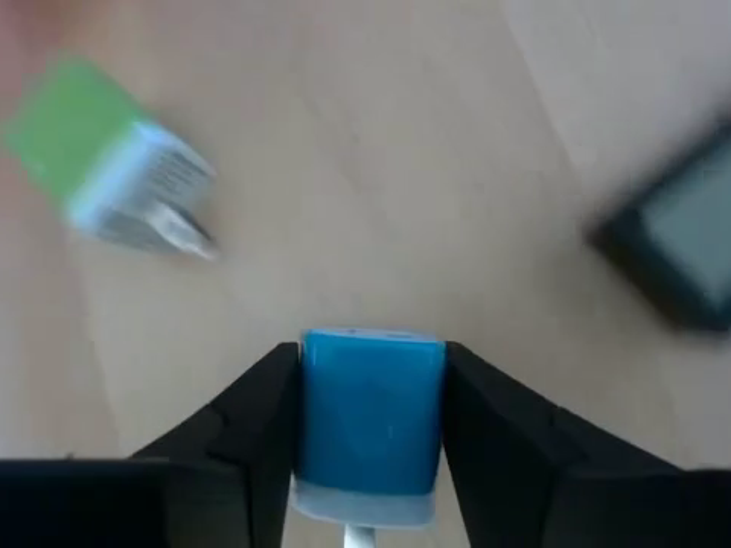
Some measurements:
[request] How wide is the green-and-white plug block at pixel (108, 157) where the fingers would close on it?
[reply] 3.1 cm
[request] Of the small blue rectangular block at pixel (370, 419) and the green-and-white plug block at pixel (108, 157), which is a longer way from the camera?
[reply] The green-and-white plug block
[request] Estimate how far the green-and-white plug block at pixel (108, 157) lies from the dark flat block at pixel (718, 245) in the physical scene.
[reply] 13.3 cm
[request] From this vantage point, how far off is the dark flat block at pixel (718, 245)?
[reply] 10.1 cm
